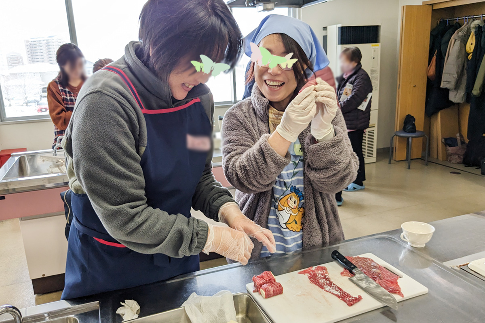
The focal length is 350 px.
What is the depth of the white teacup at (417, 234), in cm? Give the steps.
Edge pixels: (400, 234), (433, 234)
True span: about 10.6 cm
Apparent span = 433 - 400 = 33 px
Depth = focal length * true span / apparent span = 350 * 10.6 / 33 = 112.4 cm
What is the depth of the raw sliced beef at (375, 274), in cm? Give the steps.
Edge pixels: (340, 272), (403, 295)
True span: about 18.8 cm
Apparent span = sqrt((403 - 340)^2 + (295 - 272)^2) = 67 px
Depth = focal length * true span / apparent span = 350 * 18.8 / 67 = 98.2 cm
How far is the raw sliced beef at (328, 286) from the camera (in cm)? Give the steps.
Edge pixels: (307, 268), (356, 302)
True span: about 16.3 cm
Apparent span = sqrt((356 - 307)^2 + (302 - 268)^2) = 60 px
Depth = focal length * true span / apparent span = 350 * 16.3 / 60 = 95.1 cm
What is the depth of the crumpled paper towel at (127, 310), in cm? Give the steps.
Edge pixels: (116, 310), (139, 310)
True span: about 5.7 cm
Apparent span = 139 - 116 = 23 px
Depth = focal length * true span / apparent span = 350 * 5.7 / 23 = 86.7 cm
